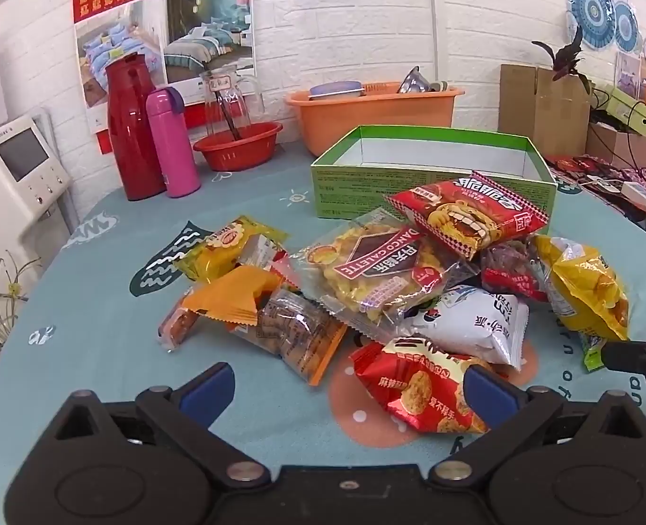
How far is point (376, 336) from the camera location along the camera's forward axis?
7.73 inches

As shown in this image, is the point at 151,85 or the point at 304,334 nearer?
the point at 304,334

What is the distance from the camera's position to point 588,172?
2.292 ft

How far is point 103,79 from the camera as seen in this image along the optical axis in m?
0.578

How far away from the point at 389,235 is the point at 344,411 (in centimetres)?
13.0

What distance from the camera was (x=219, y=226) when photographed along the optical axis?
451 millimetres

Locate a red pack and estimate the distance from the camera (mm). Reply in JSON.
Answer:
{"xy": [417, 394], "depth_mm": 181}

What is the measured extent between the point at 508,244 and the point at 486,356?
105 mm

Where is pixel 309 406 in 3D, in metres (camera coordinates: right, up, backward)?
(-0.010, -0.093, -0.215)

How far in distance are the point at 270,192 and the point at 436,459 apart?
1.448 ft

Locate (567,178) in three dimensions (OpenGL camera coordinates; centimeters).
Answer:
(56.5, 20.9, -66.5)

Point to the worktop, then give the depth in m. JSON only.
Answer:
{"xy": [104, 363], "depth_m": 0.267}

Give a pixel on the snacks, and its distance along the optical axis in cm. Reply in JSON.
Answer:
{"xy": [388, 281], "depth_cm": 21.8}

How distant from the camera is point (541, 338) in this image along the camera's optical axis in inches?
9.06

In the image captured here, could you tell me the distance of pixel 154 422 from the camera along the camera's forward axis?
0.072m

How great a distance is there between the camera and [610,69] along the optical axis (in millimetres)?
818

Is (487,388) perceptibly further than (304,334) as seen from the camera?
No

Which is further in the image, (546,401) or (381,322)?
(381,322)

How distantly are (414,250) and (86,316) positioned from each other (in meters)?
0.350

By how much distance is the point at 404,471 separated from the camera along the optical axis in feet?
0.188
